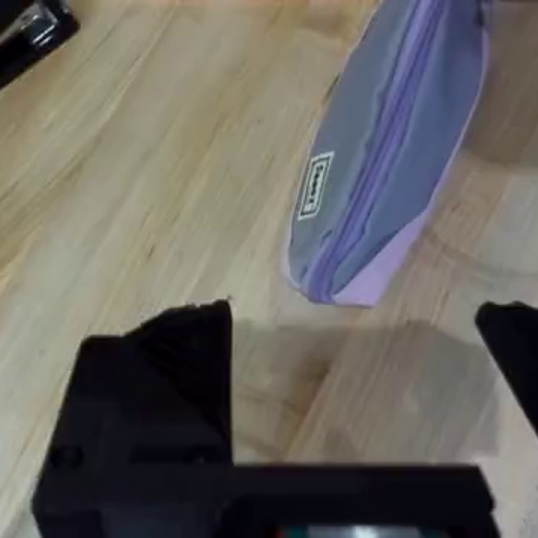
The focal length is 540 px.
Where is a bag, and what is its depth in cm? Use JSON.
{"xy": [407, 90], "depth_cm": 27.8}
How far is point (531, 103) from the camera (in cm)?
36.9
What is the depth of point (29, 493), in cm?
36.1
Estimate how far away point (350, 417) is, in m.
0.344
